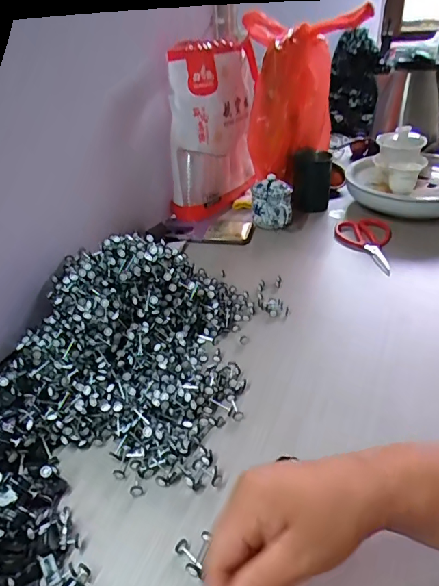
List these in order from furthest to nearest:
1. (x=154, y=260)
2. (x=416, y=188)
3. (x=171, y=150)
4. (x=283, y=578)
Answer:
(x=416, y=188) > (x=171, y=150) > (x=154, y=260) > (x=283, y=578)

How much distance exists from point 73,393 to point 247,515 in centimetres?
26.2

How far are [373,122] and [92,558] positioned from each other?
119.2 cm

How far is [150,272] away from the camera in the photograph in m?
0.527

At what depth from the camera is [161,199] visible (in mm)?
802

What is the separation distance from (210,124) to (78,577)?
0.672 metres

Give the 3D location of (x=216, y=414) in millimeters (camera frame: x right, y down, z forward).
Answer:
(-3, 122, 461)

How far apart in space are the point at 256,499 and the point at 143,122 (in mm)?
623

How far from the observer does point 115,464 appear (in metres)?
0.423

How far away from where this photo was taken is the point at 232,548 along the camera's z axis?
266 millimetres

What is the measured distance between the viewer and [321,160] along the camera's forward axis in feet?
2.670

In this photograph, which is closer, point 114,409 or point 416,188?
point 114,409

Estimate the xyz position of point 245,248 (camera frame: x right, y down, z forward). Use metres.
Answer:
(0.044, -0.074, 0.763)

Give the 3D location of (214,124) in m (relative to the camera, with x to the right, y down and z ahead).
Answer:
(-0.009, -0.290, 0.787)

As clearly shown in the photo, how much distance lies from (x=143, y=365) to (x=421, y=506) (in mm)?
311

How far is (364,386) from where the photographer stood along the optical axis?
2.177 ft

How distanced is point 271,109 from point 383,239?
0.288 meters

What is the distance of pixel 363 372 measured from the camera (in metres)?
0.657

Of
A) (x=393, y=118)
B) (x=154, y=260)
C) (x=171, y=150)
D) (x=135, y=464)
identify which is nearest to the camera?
(x=135, y=464)

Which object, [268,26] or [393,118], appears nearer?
[268,26]

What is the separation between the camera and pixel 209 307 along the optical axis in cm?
57.4

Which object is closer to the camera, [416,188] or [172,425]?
[172,425]

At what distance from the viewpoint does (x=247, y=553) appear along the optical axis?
10.45 inches
